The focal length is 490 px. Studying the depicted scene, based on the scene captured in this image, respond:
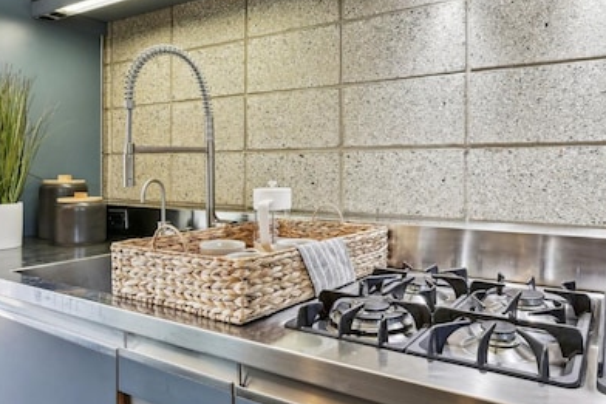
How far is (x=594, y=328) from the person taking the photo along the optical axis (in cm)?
78

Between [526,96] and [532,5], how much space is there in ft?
0.73

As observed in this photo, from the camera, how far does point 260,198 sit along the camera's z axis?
4.01ft

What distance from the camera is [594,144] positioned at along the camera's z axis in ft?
3.45

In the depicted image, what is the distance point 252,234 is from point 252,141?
1.46 feet

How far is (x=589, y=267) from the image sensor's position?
38.9 inches

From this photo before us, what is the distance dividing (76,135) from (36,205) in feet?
1.05

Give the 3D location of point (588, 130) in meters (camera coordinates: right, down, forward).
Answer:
(0.65, -0.16, 1.06)

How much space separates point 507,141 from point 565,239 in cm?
28

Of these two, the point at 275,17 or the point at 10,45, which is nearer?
the point at 275,17

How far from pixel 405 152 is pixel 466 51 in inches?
12.2

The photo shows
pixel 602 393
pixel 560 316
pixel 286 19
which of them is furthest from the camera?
pixel 286 19

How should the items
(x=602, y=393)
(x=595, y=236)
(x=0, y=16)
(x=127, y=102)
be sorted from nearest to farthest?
(x=602, y=393), (x=595, y=236), (x=127, y=102), (x=0, y=16)

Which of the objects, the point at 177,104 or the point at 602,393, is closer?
the point at 602,393

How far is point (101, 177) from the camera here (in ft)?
7.32

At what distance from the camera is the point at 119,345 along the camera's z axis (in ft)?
3.26

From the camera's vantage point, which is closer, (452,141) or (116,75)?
(452,141)

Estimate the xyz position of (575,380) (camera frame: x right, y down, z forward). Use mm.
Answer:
(331, 215, 581)

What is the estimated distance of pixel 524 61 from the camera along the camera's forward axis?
3.71ft

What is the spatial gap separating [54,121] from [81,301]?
50.6 inches

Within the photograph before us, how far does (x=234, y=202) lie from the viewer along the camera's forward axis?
68.1 inches

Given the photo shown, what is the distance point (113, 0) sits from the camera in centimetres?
173

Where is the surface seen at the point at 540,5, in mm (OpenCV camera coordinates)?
(572, -474, 1106)
